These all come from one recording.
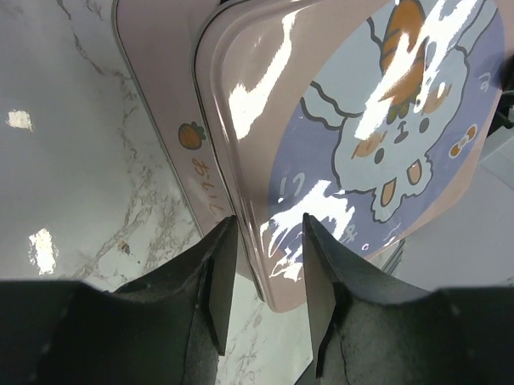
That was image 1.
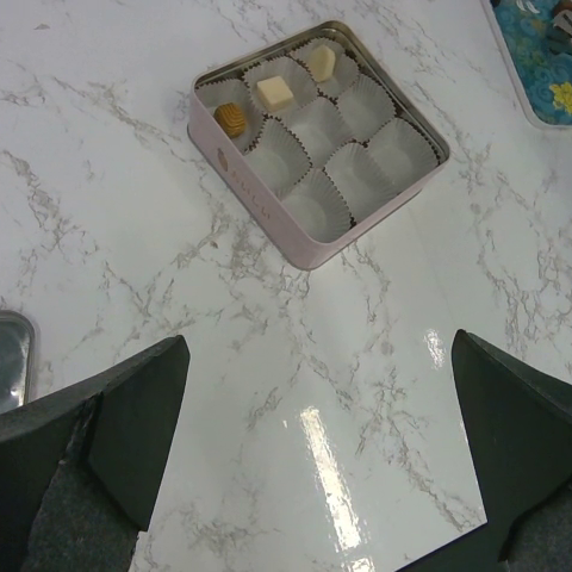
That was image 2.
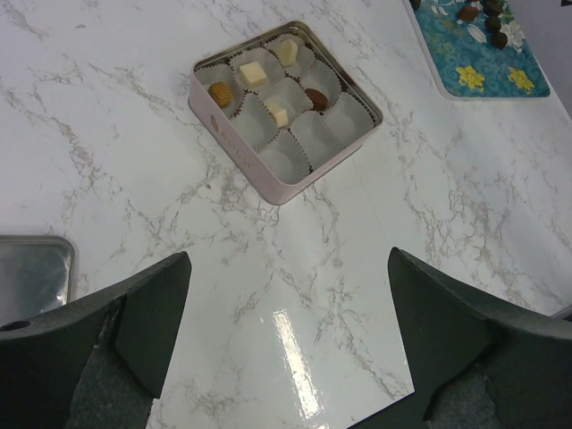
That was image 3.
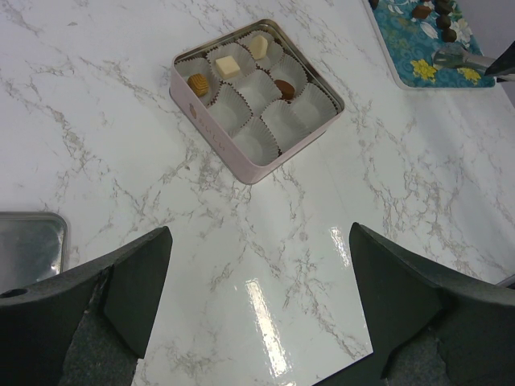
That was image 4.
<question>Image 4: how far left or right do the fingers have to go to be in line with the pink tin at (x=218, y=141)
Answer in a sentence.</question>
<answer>Compared with the fingertips, the pink tin at (x=218, y=141) sits off to the side by 5.2 cm to the left.</answer>
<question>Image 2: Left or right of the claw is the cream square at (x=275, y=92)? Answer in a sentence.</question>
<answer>The cream square at (x=275, y=92) is positioned to the gripper's left.</answer>
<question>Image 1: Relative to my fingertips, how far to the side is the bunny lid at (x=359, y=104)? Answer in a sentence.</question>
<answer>The lateral shift required before the jaws line up with the bunny lid at (x=359, y=104) is 4.0 cm to the right.</answer>
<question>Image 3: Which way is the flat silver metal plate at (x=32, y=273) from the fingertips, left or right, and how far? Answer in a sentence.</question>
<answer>The left-right offset of the flat silver metal plate at (x=32, y=273) with respect to the end effector is 23.7 cm to the left.</answer>
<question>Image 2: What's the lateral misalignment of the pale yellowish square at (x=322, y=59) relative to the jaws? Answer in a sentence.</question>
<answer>Seen from the wrist camera, the pale yellowish square at (x=322, y=59) is offset from the fingertips by 0.2 cm to the right.</answer>
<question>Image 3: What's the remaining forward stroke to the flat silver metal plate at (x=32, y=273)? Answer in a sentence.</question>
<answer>Along where the gripper points, the separation between its tips and the flat silver metal plate at (x=32, y=273) is 8.2 cm.</answer>
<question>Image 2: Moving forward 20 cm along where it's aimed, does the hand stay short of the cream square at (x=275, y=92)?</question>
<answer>yes</answer>
